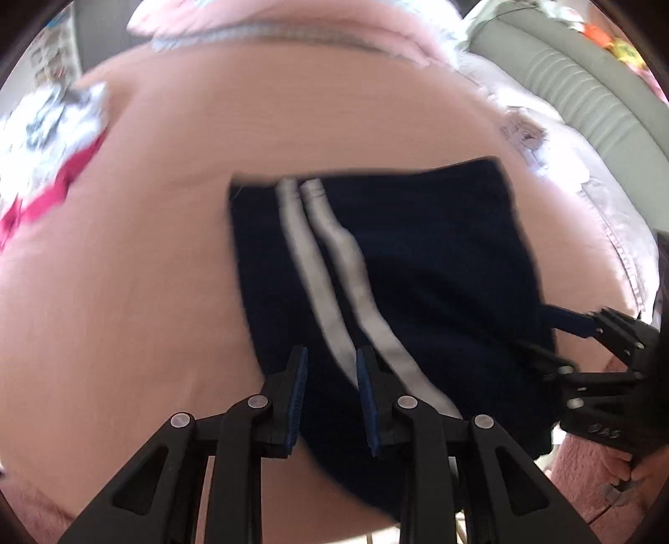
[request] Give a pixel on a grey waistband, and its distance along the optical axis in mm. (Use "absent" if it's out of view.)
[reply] absent
[request] Locate a pink bedsheet and estimate the distance from the camera (mm). (Use "absent" if it's out of view.)
[reply] 138,268, 131 millimetres
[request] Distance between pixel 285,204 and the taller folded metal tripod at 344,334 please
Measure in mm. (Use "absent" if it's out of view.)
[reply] absent
